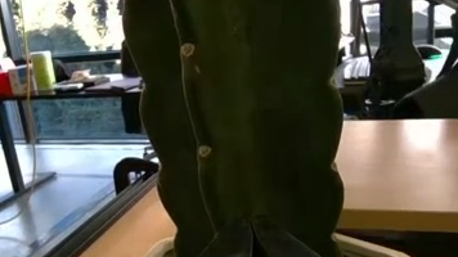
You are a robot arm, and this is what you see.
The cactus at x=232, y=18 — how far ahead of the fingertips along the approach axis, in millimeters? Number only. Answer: 16
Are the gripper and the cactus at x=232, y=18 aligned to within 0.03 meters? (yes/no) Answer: No
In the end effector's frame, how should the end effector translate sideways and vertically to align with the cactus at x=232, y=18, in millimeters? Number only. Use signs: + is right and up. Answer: (-3, 53)
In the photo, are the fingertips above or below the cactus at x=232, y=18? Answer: Below
